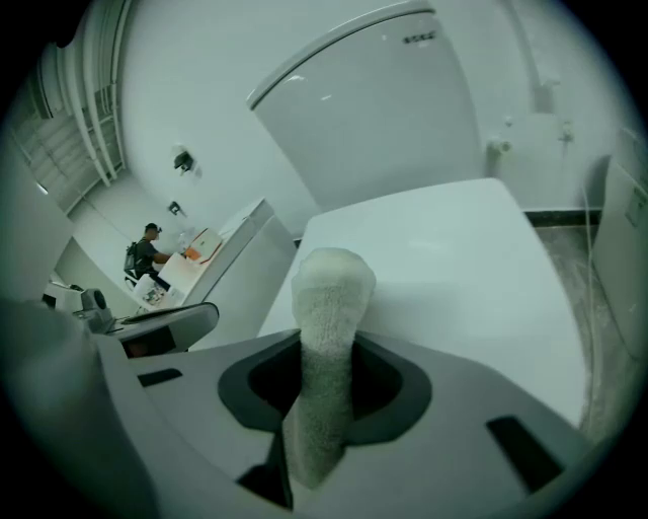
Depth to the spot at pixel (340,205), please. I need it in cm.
The depth at the spot at pixel (340,205) is 32.9 cm.
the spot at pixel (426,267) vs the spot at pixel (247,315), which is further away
Depth comparison of the spot at pixel (426,267) and the spot at pixel (247,315): the farther is the spot at pixel (247,315).
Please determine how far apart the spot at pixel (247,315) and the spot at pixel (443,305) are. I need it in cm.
The Euclidean distance from the spot at pixel (247,315) to the spot at pixel (443,305) measures 56.0 cm.
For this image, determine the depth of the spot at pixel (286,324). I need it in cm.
The spot at pixel (286,324) sits 19.8 cm from the camera.
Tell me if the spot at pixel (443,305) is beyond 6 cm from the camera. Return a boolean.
True
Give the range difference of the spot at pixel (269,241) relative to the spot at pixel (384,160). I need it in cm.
Along the optical axis, the spot at pixel (269,241) is offset behind the spot at pixel (384,160) by 36.5 cm.
